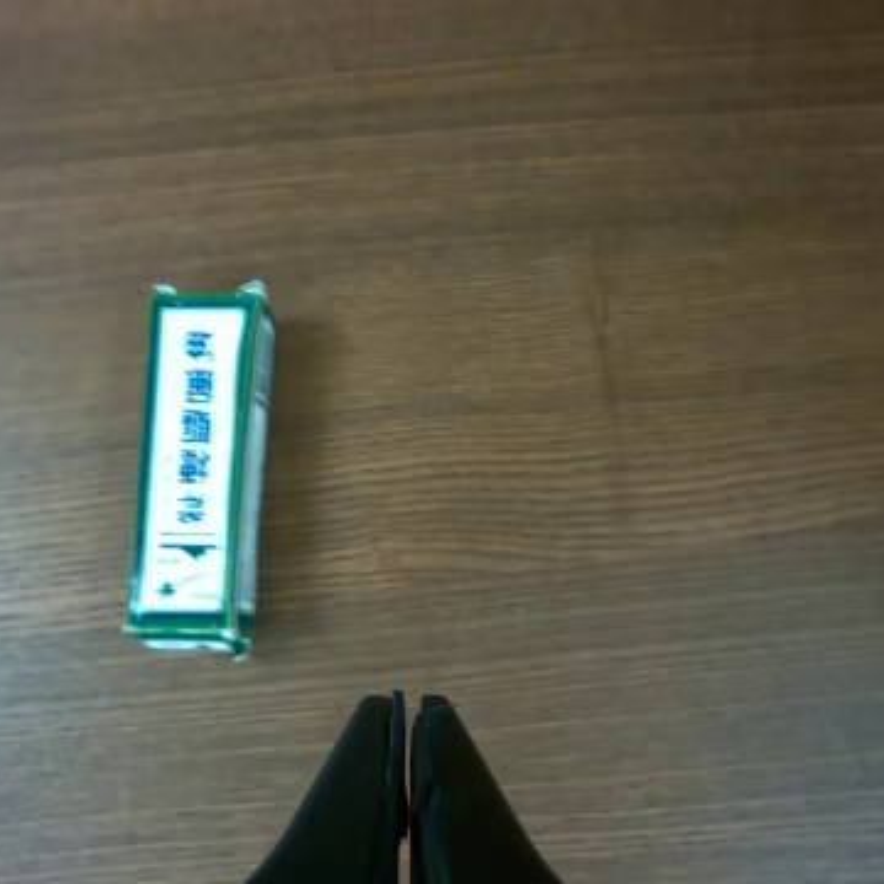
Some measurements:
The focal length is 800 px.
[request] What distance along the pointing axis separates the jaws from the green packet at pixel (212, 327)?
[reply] approx. 14.0 centimeters
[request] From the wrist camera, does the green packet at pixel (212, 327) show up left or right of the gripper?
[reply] left
